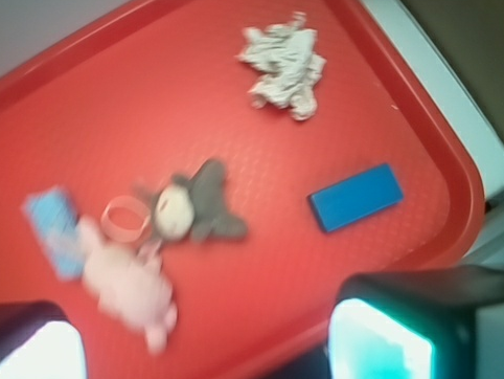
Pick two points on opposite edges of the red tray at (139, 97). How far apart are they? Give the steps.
Actual size ~ 30.9 cm
Edge pixels: (85, 27), (284, 360)
Size in the image = sqrt((284 - 85)**2 + (360 - 27)**2) = 388 px
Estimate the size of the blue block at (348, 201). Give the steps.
Actual size ~ 6.4 cm
Edge pixels: (316, 215), (396, 181)
Size in the image = sqrt((396 - 316)**2 + (215 - 181)**2) = 87 px
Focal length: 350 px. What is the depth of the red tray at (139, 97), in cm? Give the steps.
Distance = focal length * actual size / size in the image = 350 * 30.9 / 388 = 27.9 cm
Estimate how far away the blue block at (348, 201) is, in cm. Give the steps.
Distance = focal length * actual size / size in the image = 350 * 6.4 / 87 = 25.7 cm
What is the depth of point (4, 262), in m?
0.275
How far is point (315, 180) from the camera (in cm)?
26.2
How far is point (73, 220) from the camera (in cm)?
26.4
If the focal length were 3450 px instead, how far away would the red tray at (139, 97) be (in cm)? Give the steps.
Distance = focal length * actual size / size in the image = 3450 * 30.9 / 388 = 274.8 cm
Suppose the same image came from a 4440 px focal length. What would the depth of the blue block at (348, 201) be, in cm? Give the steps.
Distance = focal length * actual size / size in the image = 4440 * 6.4 / 87 = 326.6 cm
